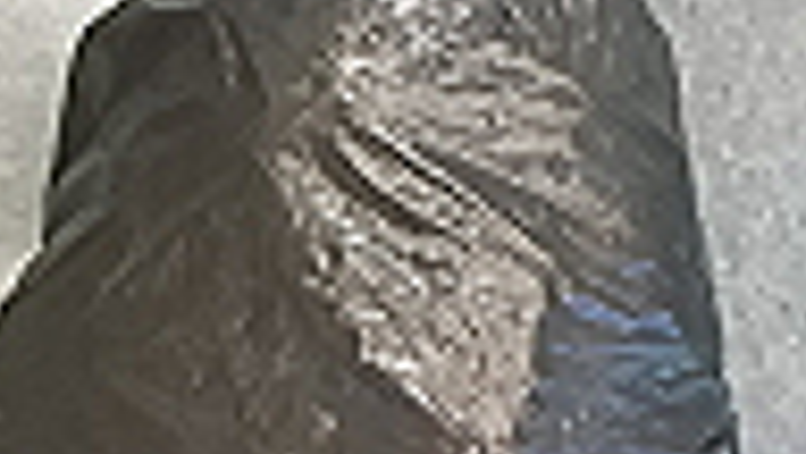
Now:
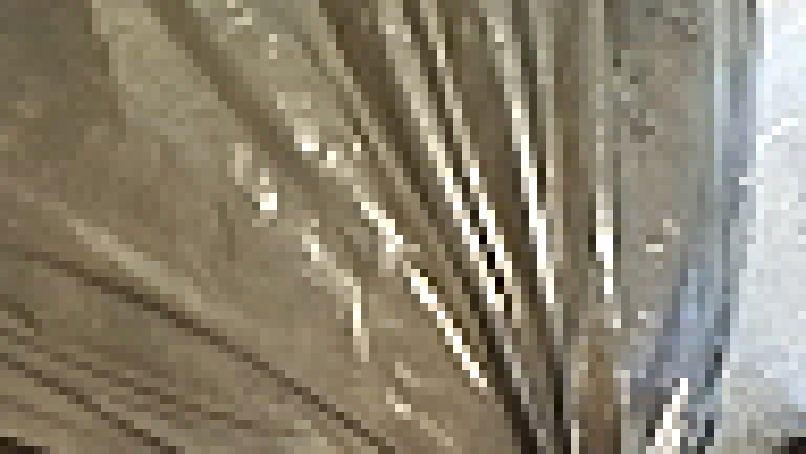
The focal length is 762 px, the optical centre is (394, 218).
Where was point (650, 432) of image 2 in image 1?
out of view
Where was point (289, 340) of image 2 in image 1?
out of view
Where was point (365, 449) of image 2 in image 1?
out of view
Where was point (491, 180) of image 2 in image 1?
out of view
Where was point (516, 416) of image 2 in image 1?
out of view
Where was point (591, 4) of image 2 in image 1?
out of view
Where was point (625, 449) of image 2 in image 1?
out of view
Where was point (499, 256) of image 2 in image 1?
out of view
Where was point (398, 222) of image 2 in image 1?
out of view
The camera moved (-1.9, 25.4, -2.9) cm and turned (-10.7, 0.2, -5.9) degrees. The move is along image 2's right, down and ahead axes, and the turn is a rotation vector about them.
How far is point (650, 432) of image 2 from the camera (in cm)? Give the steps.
Match in image 1: out of view, so can't triangulate
Estimated depth ≈ 12.6 cm
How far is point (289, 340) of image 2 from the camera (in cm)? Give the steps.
Match in image 1: out of view, so can't triangulate
Estimated depth ≈ 12.3 cm
